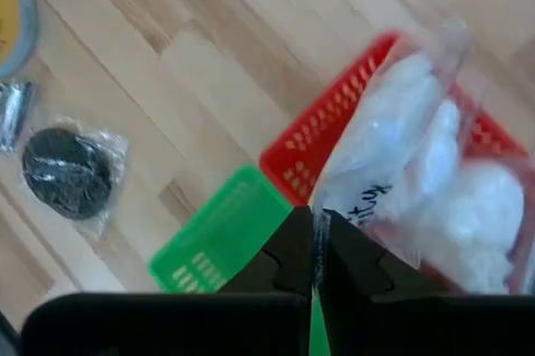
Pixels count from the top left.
narrower than 0.067m, the black disc?
a: Yes
b: No
Answer:
b: No
What's the range from the camera to the red tray?
a: 0.238m
b: 0.495m
Answer:
a: 0.238m
